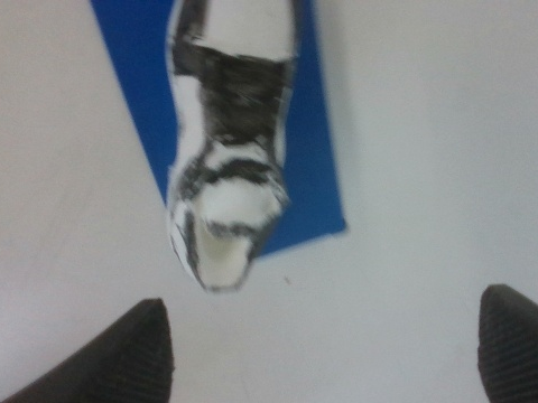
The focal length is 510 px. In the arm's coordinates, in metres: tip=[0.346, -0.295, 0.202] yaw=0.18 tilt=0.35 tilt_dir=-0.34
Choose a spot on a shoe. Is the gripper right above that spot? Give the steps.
Shoe: pixel (231, 46)
Going straight down, the gripper lands at: (237, 131)
Offset right in the image ≈ 0.002 m
Offset up in the image ≈ 0.034 m
Image right, in the arm's axes = (cos(yaw), sin(yaw)) = (cos(0.18), sin(0.18)) = (0.984, 0.179)
Image up, in the arm's axes = (-sin(yaw), cos(yaw)) = (-0.179, 0.984)
Move = offset right × image right + offset up × image up = 0.002 × (0.984, 0.179) + 0.034 × (-0.179, 0.984) = (-0.004, 0.034) m
Goal = tip + move = (0.346, -0.295) + (-0.004, 0.034) = (0.342, -0.261) m
Distance to move = √((-0.004)² + 0.034²) = 0.034 m
Lined up (within 0.02 m)? 0.034 ≥ 0.02, so no
